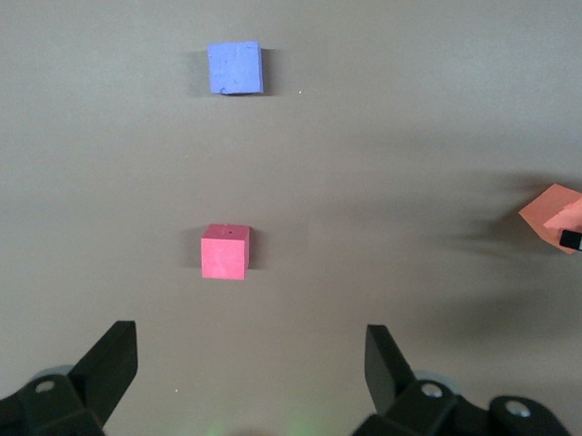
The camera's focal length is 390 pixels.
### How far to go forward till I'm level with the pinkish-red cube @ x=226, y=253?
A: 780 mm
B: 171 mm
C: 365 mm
C

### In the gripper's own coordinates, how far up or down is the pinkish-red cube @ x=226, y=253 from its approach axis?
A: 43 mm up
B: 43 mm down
B

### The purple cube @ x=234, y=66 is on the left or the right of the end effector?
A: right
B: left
B

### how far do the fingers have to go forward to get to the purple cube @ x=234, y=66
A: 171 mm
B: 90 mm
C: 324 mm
C

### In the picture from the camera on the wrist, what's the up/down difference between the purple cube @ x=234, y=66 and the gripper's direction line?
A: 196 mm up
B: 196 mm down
A

